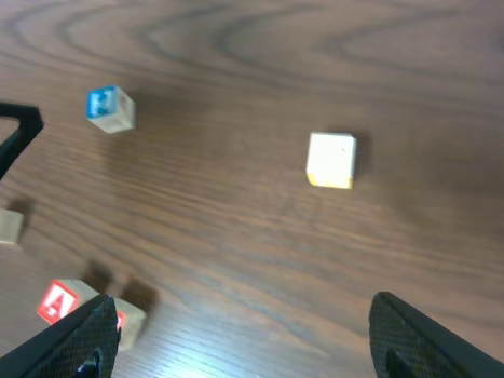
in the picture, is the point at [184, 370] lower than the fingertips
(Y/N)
Y
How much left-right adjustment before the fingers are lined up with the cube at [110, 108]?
left by 4.5 inches
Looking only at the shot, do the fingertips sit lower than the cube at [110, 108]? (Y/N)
Y
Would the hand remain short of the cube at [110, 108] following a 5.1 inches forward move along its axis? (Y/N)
Y
